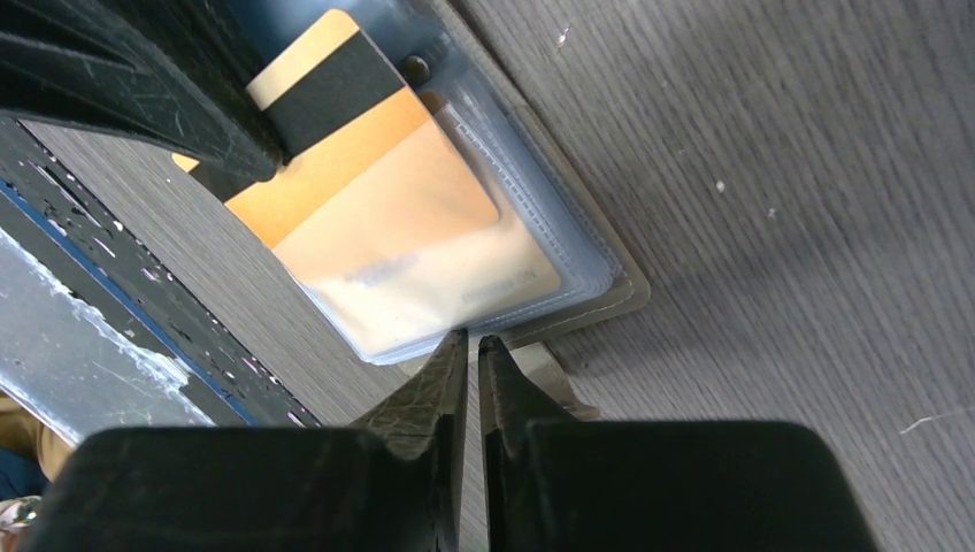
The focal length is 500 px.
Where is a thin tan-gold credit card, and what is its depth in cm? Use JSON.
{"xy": [377, 194], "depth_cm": 12.6}
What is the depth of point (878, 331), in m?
0.108
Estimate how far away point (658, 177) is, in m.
0.109
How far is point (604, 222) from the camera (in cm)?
12.0
